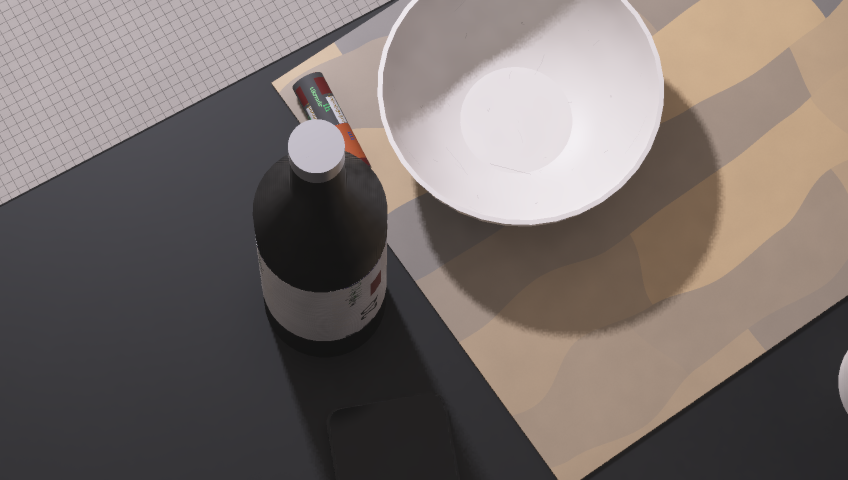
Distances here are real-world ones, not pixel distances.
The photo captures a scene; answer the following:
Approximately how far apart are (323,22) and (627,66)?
2.395 feet

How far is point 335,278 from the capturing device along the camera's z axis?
1.694m

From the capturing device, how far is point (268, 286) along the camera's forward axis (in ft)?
5.798

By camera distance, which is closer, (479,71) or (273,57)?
(479,71)

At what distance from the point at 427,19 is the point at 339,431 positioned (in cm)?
26.3

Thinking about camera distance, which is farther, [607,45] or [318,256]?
[607,45]

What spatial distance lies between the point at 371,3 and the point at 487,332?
30.14 inches

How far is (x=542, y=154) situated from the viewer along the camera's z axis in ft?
6.216

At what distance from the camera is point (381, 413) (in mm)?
1844

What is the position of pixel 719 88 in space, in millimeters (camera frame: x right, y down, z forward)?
(188, -96, 1913)

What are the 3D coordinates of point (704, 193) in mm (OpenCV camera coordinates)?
(176, -29, 1893)

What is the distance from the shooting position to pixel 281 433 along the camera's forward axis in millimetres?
1848

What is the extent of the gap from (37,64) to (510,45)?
75.4 cm

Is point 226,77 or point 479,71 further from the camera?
point 226,77

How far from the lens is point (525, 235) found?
1883mm

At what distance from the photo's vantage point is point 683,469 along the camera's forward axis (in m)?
1.845

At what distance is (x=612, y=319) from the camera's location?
186.9 cm

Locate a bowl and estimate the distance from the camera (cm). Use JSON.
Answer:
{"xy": [520, 103], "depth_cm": 190.4}
